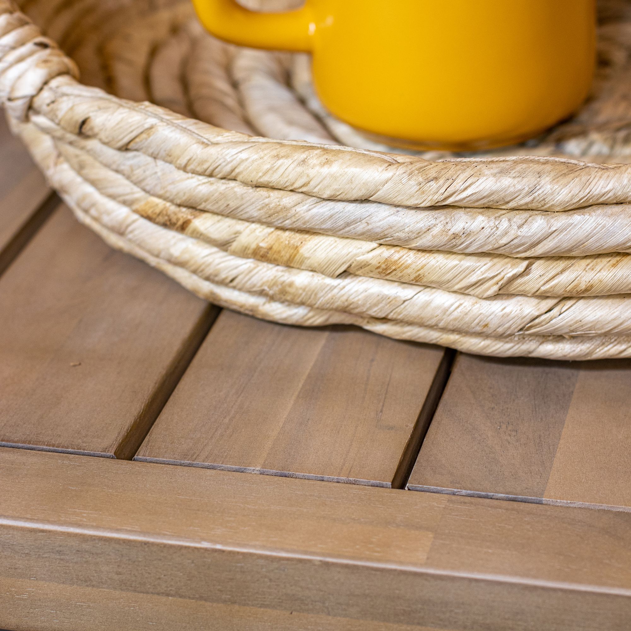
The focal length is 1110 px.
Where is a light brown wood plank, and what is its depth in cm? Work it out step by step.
Position in the image: (295, 402)
Opposite edges: (159, 417), (429, 390)
Size in pixels = √((429 - 159)² + (417 - 390)²) = 271 px
Physical size ≈ 7.3 cm
Depth = focal length × physical size / size in pixels = 1110 × 7.3 / 271 = 29.9 cm
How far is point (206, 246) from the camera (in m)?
0.315
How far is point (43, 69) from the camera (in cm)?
32.3
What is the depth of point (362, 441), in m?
0.285
